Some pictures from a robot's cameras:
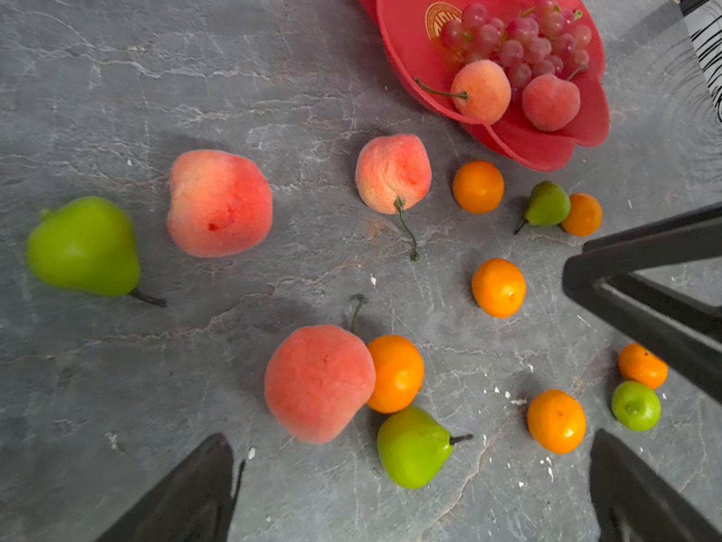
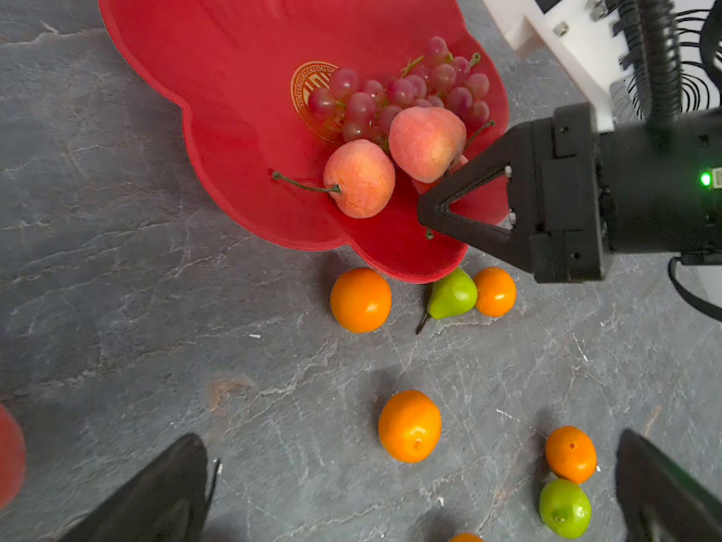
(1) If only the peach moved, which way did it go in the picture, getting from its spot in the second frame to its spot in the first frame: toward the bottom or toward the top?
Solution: toward the bottom
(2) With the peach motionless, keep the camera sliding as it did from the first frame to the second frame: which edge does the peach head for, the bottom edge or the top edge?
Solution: the top edge
